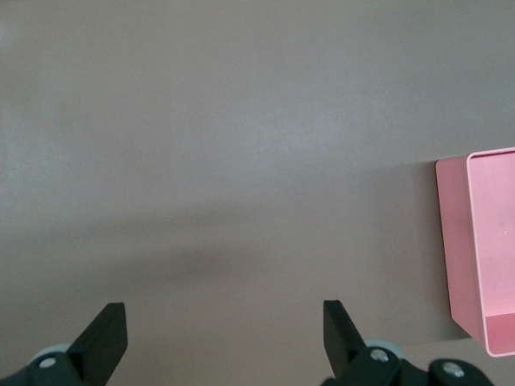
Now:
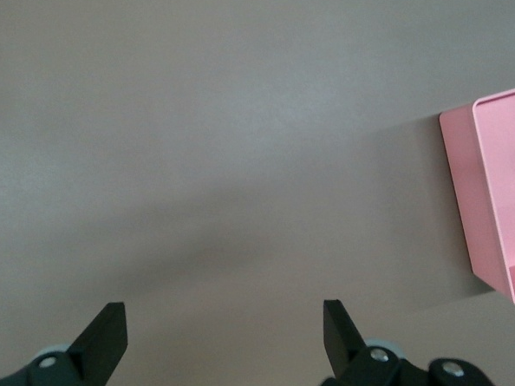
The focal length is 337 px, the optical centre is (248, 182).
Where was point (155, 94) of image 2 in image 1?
[173, 104]
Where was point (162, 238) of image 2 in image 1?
[158, 241]
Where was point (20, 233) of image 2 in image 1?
[21, 216]
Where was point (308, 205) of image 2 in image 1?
[302, 229]
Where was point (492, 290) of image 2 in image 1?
[468, 336]
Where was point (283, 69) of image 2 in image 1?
[296, 99]
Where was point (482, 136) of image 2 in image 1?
[473, 188]
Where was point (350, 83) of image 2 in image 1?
[357, 121]
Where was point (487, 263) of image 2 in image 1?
[466, 309]
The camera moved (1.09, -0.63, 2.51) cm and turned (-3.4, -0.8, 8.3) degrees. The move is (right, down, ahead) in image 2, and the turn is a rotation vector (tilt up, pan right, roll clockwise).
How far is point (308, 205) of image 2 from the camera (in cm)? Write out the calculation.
In image 1: (302, 229)
Lens distortion: small
Corrected for the turn = (302, 229) rotated by (3.4, 0.8, -8.3) degrees = (311, 200)
Disparity in y = 200 − 205 = -5 px, too small to triangulate
Estimated depth ≈ 58.2 cm
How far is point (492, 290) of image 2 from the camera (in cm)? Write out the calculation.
In image 1: (468, 336)
Lens distortion: small
Corrected for the turn = (468, 336) rotated by (3.4, 0.8, -8.3) degrees = (488, 281)
Disparity in y = 281 − 290 = -9 px, too small to triangulate
Estimated depth ≈ 60.0 cm
